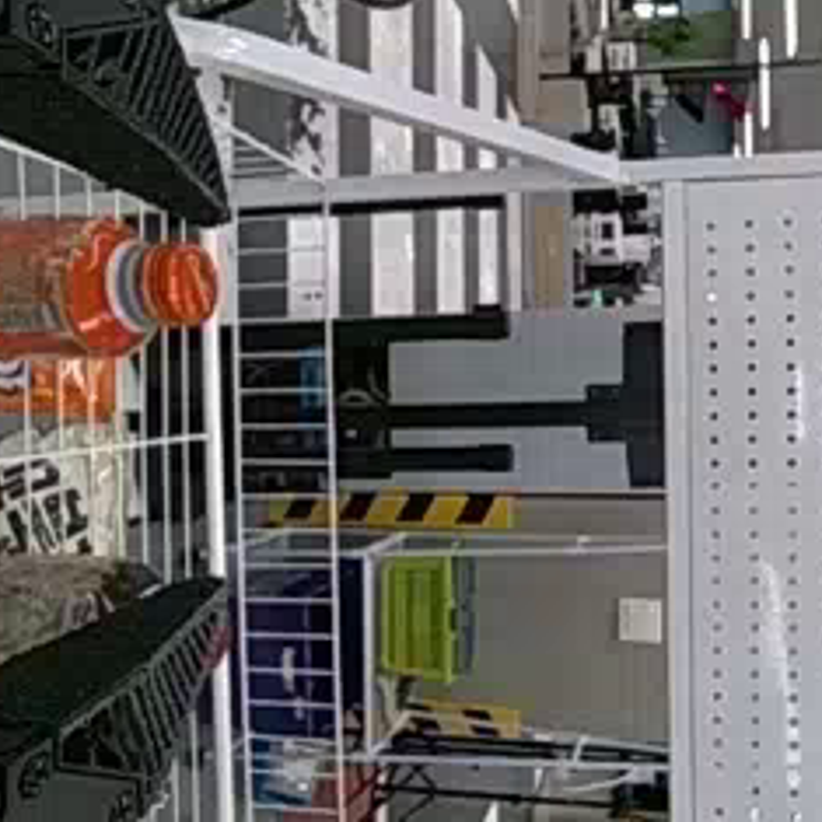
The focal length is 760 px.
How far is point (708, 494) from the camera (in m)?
0.51
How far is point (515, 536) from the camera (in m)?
2.21
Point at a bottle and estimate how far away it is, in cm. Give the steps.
Pixel: (33, 288)
Edge pixels: (56, 221), (60, 354)
Apparent span = √((60 − 56)² + (354 − 221)²) = 133 px
Actual span ≈ 5.7 cm
Distance = focal length × actual span / apparent span = 760 × 5.7 / 133 = 32.6 cm
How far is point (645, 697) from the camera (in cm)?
214.3
